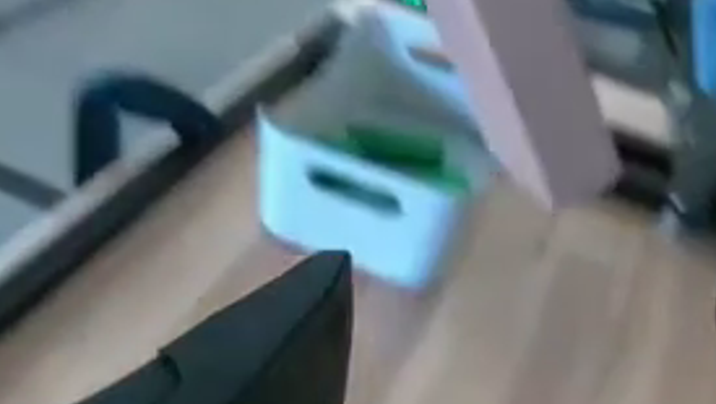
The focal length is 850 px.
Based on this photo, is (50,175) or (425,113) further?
(50,175)

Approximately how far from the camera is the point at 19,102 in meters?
2.145

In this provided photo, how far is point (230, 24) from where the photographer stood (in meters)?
2.652

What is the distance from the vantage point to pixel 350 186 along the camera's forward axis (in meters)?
0.504

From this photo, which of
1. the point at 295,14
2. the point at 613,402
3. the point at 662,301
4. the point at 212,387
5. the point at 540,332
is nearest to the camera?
the point at 212,387

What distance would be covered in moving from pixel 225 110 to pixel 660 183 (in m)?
0.332

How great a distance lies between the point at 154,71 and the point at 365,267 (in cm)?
194.8

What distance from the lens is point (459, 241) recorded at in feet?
1.852

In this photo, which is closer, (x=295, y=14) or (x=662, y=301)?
(x=662, y=301)

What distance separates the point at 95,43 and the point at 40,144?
51.1 centimetres

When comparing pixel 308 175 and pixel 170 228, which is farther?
pixel 170 228

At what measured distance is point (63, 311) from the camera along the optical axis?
47.5 cm

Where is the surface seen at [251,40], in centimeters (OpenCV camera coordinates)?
(-31.4, -48.9, 258.3)

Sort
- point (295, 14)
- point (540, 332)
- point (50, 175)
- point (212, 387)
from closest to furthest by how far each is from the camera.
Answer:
point (212, 387)
point (540, 332)
point (50, 175)
point (295, 14)

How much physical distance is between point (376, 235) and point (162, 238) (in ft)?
0.422

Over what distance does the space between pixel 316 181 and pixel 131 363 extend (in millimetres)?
141

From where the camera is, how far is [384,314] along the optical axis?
50.6 cm

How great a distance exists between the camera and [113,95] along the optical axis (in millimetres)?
581

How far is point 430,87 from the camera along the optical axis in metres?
0.657

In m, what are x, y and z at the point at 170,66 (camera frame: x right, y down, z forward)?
(-0.507, -0.376, 2.395)

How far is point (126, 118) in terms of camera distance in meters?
0.602

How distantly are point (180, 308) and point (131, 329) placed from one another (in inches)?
1.13

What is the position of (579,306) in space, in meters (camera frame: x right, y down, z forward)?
(0.143, 0.067, 0.536)
